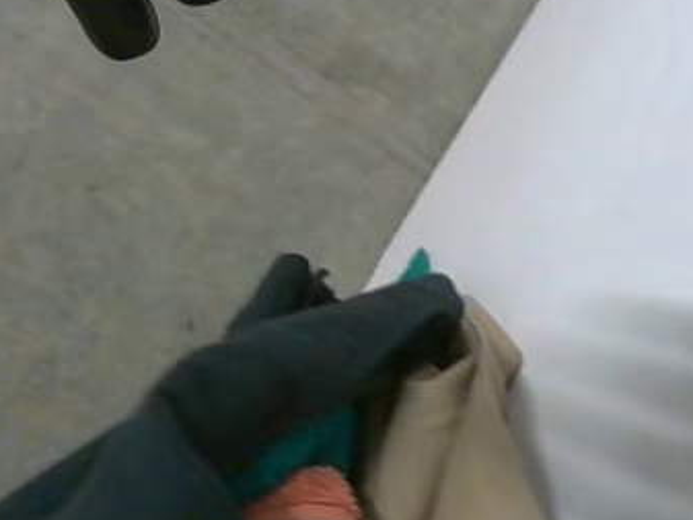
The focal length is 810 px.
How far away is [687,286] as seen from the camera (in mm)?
291

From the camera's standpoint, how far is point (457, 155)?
0.642m

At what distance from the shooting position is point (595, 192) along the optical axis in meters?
0.394

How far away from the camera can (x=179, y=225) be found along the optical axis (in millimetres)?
623

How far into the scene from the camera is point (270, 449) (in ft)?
0.891

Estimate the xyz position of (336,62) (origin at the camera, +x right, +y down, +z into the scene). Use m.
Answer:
(-0.007, -0.159, 0.649)

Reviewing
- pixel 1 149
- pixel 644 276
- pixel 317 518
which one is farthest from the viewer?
pixel 1 149

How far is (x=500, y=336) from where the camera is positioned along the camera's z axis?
366mm

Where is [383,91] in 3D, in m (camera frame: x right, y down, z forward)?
(0.031, -0.139, 0.661)

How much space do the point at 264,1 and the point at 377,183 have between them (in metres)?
0.168

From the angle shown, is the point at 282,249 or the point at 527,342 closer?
the point at 527,342

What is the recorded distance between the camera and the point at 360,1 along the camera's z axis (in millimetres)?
651

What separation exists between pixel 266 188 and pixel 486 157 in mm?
175

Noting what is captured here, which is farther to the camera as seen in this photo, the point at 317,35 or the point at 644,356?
the point at 317,35

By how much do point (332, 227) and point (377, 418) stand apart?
1.093ft

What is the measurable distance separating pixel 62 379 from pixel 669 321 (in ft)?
1.495

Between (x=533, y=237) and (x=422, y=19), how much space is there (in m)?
0.306

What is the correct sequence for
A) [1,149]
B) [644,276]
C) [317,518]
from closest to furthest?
[317,518]
[644,276]
[1,149]

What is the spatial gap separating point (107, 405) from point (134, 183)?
164 mm

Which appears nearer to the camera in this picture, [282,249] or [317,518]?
[317,518]

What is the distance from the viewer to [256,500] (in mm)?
265

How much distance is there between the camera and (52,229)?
1.967 feet

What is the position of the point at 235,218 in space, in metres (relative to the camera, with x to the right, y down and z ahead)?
(-0.084, -0.032, 0.634)
